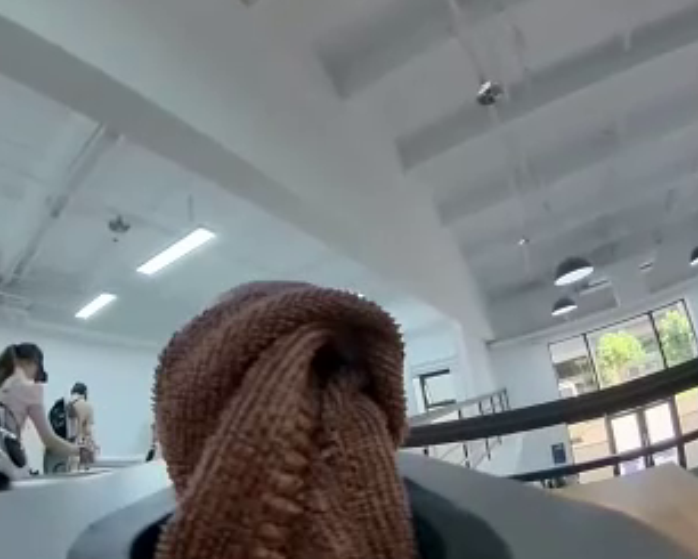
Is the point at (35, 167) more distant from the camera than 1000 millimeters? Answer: Yep
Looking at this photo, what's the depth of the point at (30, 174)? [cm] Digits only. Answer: 262.5
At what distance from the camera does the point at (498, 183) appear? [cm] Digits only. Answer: 475.9
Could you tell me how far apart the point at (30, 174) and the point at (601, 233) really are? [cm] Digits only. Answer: 879.3
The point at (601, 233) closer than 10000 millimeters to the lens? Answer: Yep
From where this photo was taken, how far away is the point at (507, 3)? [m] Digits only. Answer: 2.278
